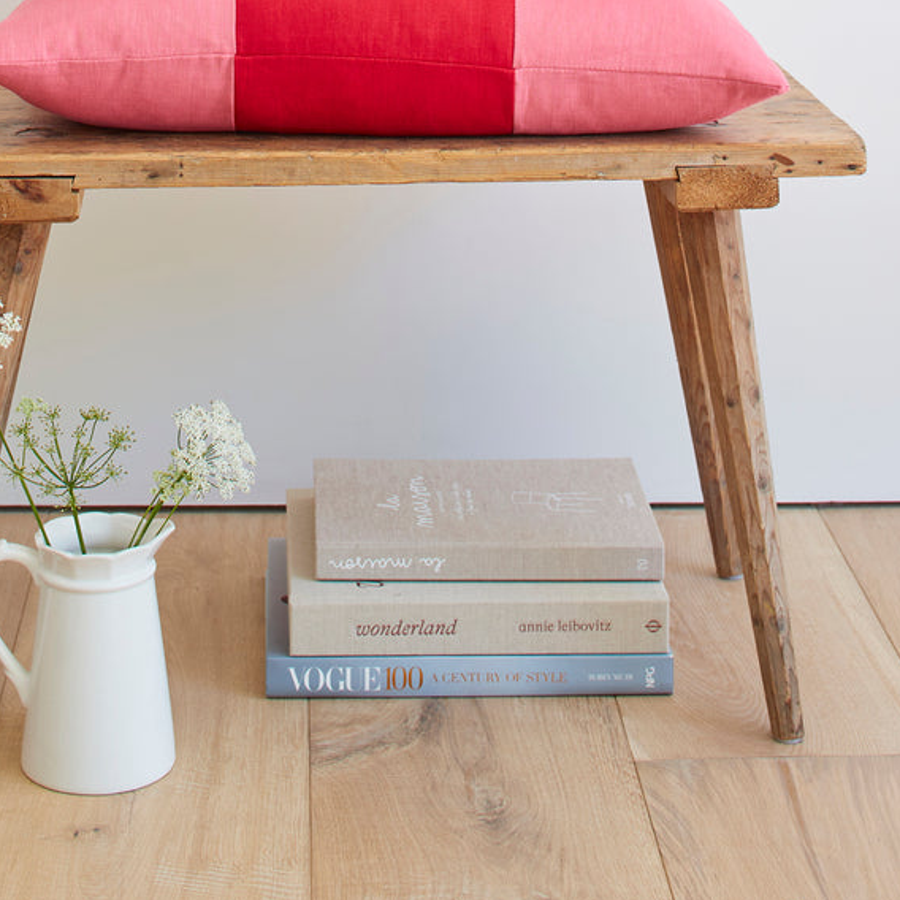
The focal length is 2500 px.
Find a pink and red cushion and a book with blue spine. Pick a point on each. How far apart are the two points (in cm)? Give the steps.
Pink and red cushion: pixel (382, 40), depth ≈ 175.7 cm
Book with blue spine: pixel (441, 666), depth ≈ 195.3 cm
Difference in the image plane ≈ 47.6 cm
Depth difference = 195.3 - 175.7 = 19.6 cm
Distance = √(difference in the image plane² + depth difference²) = √(47.6² + 19.6²) = 51.5 cm
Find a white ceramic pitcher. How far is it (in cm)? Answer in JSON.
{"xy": [89, 658], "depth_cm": 180.5}
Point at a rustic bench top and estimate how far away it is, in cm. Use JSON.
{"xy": [114, 157], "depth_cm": 175.7}
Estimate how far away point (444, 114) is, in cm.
177.3
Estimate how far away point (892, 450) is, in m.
2.333
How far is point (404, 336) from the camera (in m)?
2.299
